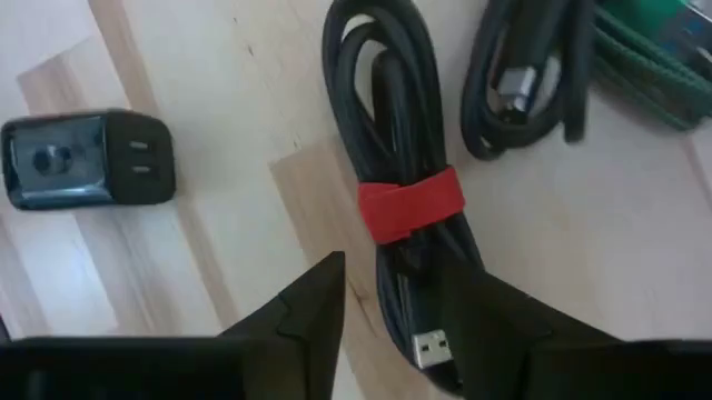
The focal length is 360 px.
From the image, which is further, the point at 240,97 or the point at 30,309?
the point at 30,309

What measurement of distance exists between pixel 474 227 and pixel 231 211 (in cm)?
9.0

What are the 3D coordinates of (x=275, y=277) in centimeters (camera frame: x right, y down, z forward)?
(-3.2, 2.8, 13.8)

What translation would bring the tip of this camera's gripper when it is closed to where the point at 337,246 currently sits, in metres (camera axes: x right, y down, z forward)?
(-0.018, -0.003, 0.024)

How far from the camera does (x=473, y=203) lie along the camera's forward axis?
0.409 ft

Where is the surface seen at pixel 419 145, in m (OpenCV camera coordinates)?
(0.017, -0.016, 0.101)

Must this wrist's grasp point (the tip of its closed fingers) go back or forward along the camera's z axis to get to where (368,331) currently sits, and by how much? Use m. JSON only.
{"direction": "forward", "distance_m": 0.026}

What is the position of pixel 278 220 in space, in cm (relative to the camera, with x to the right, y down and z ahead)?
(-3.0, 0.6, 13.6)

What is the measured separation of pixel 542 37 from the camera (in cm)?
8.7

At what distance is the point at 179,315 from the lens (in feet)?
0.478

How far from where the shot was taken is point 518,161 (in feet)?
0.397

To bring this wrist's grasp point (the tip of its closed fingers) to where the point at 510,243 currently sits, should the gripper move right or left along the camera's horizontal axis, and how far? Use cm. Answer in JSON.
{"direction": "right", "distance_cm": 4.2}

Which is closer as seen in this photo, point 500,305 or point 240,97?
point 500,305

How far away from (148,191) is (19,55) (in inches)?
3.48

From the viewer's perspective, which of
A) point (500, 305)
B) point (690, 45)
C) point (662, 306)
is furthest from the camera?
point (662, 306)

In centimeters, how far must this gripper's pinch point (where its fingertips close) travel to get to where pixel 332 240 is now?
3.2

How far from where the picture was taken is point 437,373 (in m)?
0.108

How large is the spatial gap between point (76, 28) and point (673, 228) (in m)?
0.228

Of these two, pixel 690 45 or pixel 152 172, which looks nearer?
pixel 690 45

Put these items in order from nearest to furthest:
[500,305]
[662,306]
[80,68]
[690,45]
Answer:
[500,305] → [690,45] → [662,306] → [80,68]

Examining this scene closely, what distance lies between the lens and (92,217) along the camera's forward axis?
14.8 centimetres

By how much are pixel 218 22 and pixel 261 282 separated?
0.323 ft

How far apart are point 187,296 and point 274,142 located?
0.072m

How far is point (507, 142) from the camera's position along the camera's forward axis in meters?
0.099

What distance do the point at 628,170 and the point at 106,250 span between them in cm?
19.7

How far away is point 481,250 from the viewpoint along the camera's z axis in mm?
126

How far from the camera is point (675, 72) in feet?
0.321
